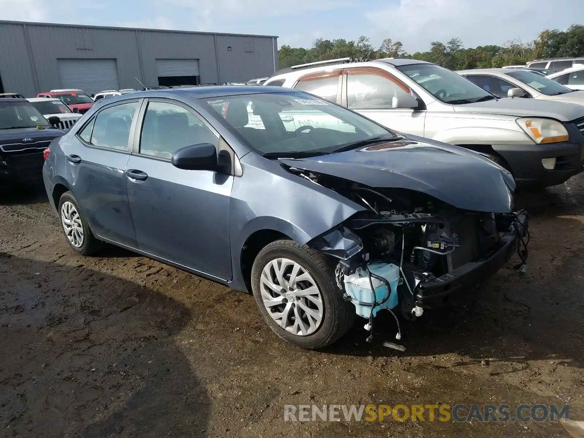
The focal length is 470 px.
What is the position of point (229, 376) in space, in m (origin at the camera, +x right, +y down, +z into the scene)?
(-0.40, 0.99, 2.95)

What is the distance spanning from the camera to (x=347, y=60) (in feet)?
23.4

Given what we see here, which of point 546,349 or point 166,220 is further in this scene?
point 166,220

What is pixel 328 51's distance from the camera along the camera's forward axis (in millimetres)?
78562

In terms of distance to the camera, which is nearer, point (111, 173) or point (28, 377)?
point (28, 377)

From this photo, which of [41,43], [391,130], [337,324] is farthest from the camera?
[41,43]

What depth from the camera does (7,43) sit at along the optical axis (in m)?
27.6

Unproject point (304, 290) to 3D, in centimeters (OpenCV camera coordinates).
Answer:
(8, 46, 298)

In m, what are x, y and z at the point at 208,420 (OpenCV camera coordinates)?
(-0.46, 1.11, 2.58)

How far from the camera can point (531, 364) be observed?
2857mm

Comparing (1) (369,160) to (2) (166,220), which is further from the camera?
(2) (166,220)

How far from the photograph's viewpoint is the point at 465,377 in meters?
2.79

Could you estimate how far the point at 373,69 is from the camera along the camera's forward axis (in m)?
6.43

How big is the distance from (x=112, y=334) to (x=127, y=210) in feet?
3.57

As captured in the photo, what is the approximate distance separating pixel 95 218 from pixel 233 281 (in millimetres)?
1910

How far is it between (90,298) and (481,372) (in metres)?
3.25

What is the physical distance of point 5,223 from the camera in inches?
267

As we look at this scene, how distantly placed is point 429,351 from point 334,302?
30.4 inches

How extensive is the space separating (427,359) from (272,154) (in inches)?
67.6

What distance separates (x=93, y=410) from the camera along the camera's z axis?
8.87ft

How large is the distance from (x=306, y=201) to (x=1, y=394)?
88.0 inches

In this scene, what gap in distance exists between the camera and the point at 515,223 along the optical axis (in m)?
3.43

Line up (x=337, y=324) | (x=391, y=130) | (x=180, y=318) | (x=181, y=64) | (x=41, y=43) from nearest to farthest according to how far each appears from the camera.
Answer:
1. (x=337, y=324)
2. (x=180, y=318)
3. (x=391, y=130)
4. (x=41, y=43)
5. (x=181, y=64)
